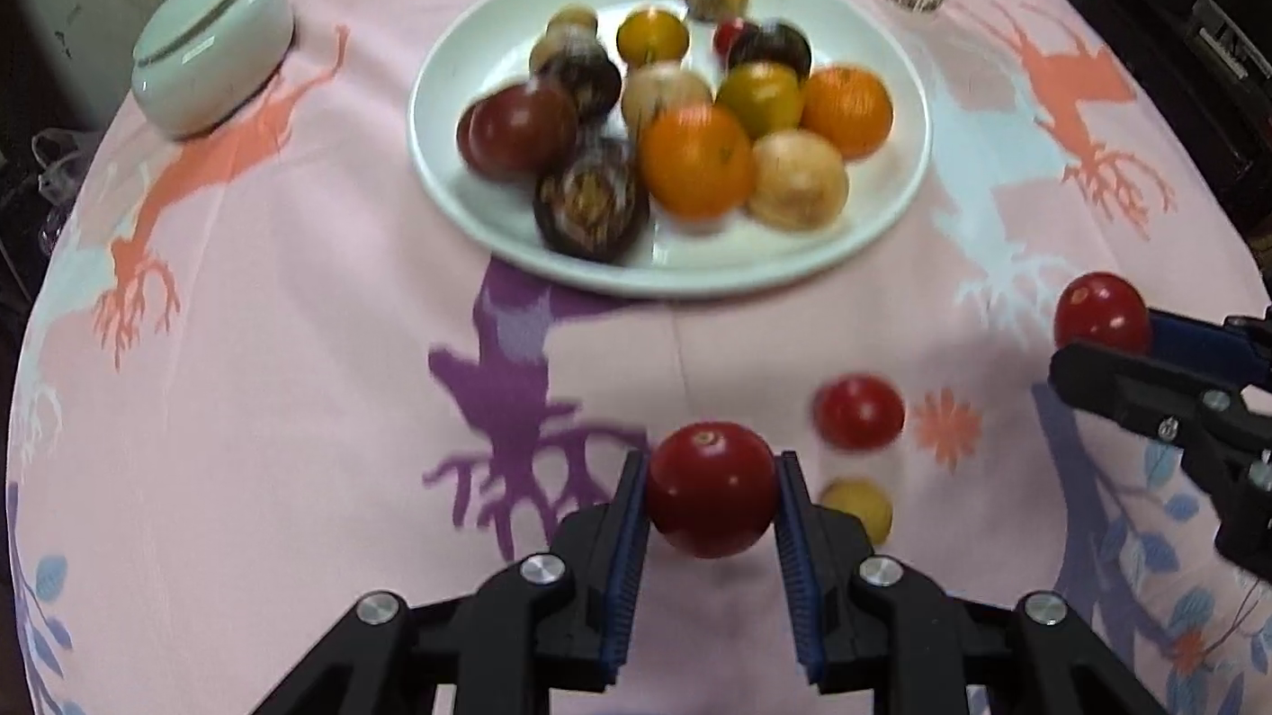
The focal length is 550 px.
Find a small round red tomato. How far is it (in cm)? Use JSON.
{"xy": [711, 495], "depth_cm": 10.3}
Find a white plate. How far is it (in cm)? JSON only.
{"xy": [481, 52], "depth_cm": 25.9}
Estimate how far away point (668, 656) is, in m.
0.166
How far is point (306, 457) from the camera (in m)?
0.176
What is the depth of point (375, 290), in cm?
21.0
